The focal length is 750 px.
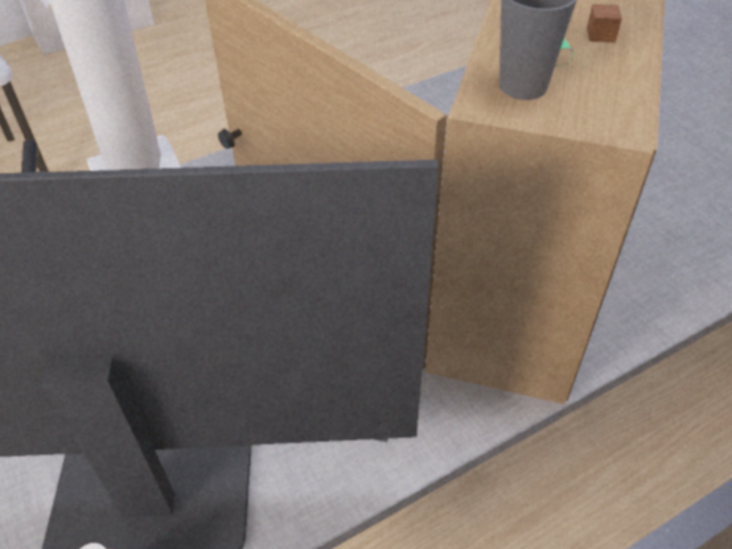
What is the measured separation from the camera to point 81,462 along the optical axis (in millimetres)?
889

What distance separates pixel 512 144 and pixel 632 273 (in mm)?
500

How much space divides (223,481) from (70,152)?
1971mm

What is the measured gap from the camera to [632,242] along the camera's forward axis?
1.132 metres

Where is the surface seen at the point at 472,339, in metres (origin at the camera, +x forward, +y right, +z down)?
(0.901, 0.128, 0.079)

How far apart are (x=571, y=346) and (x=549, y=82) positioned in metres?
0.317

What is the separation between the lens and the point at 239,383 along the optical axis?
2.303 ft

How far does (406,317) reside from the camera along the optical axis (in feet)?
2.094

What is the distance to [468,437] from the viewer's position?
91.5 centimetres

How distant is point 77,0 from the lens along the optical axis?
757mm

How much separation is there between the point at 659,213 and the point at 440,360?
478 mm

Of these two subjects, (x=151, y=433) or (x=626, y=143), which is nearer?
(x=626, y=143)

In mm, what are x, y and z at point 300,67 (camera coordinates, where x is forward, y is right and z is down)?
(801, -69, -219)

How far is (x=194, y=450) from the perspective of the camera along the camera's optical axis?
0.897 metres

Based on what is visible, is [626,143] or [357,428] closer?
[626,143]

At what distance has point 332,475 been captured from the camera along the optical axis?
2.899 ft
